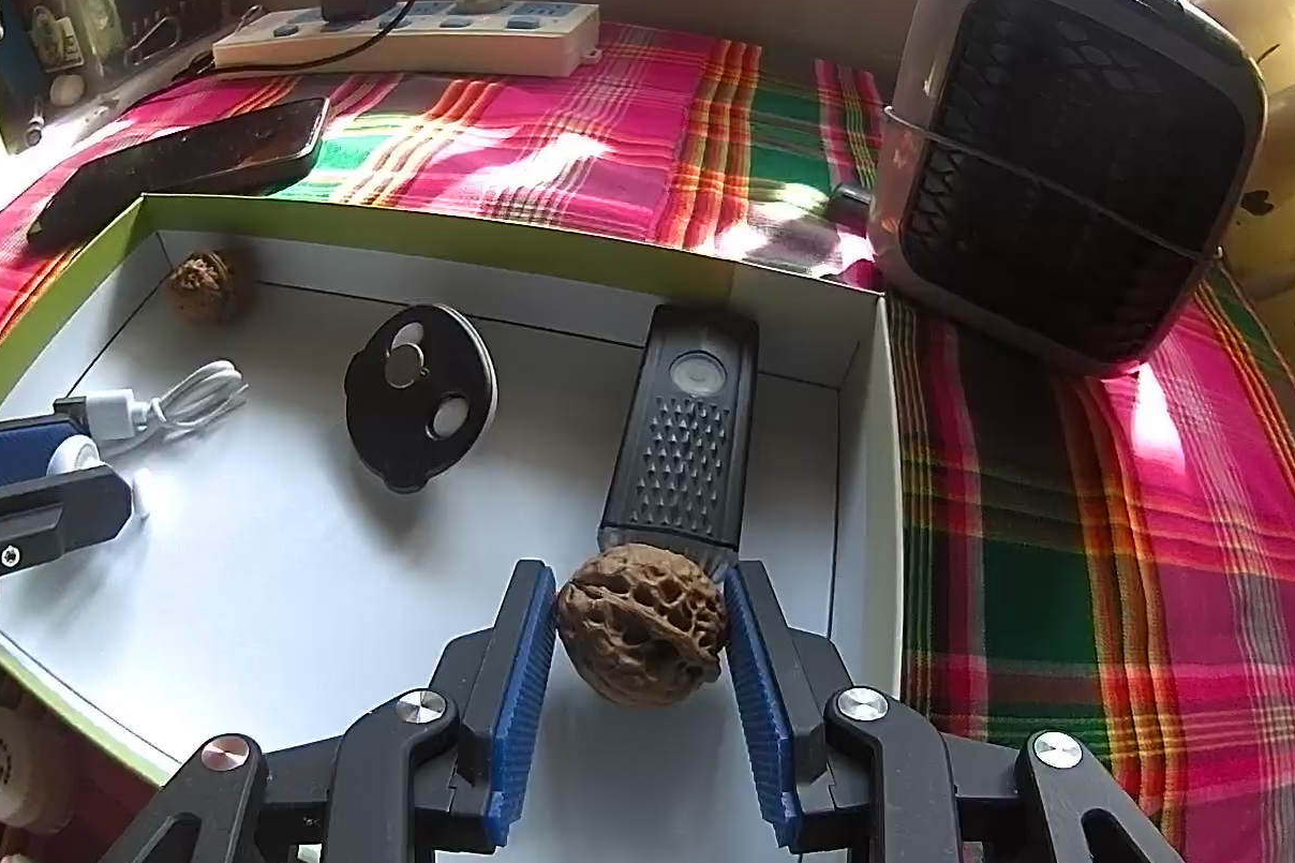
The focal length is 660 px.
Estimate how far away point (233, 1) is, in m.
0.445
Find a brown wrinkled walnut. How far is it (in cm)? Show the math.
Pixel: (640, 616)
Opposite edges: (576, 667), (711, 581)
Size in pixels = sqrt((711 - 576)^2 + (667 - 581)^2) = 160 px
True size ≈ 2.8 cm
Distance = focal length * true size / size in pixels = 660 * 2.8 / 160 = 11.5 cm
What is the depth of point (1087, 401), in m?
0.190
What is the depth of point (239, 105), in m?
0.311
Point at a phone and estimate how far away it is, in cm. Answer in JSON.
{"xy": [253, 152], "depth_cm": 24.1}
